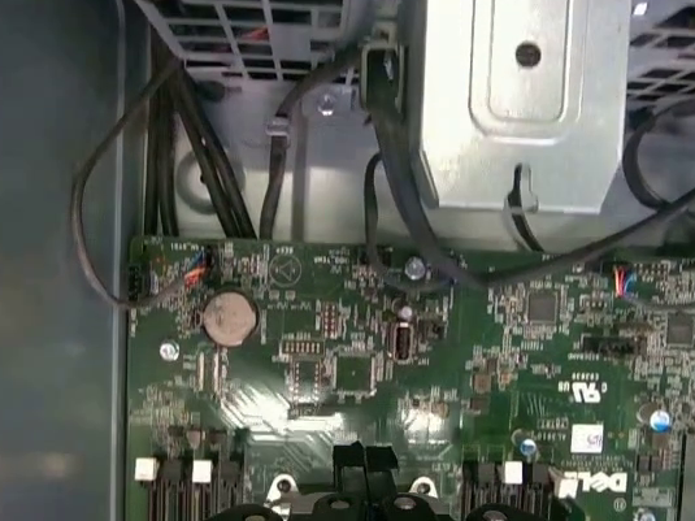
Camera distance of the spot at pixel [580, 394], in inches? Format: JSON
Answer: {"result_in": 8.3}
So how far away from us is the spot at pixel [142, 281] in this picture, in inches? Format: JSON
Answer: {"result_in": 7.6}
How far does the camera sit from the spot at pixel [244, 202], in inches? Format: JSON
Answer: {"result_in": 8.5}
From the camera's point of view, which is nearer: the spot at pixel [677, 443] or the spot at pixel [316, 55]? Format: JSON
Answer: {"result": "spot at pixel [316, 55]"}
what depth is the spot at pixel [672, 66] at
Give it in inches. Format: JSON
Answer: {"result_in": 6.9}
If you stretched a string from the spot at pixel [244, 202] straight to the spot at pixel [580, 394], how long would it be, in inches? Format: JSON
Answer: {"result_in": 6.3}
